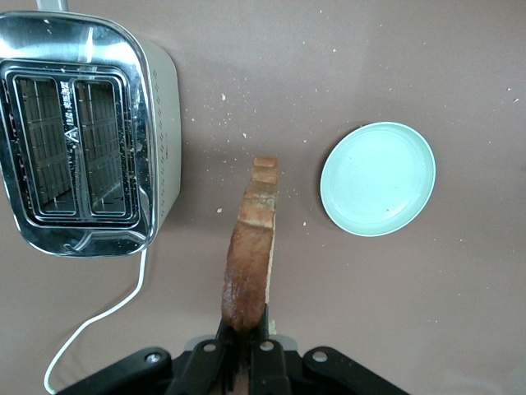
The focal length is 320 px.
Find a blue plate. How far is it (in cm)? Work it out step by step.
Position in the image: (379, 172)
Edge pixels: (334, 222), (421, 135)
Apparent size = √((421 − 334)² + (222 − 135)²) = 123 px
True size ≈ 19.9 cm
Distance from the camera = focal length × true size / apparent size = 320 × 19.9 / 123 = 51.8 cm
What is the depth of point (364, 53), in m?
0.48
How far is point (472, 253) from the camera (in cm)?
62.6
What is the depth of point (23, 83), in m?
0.30
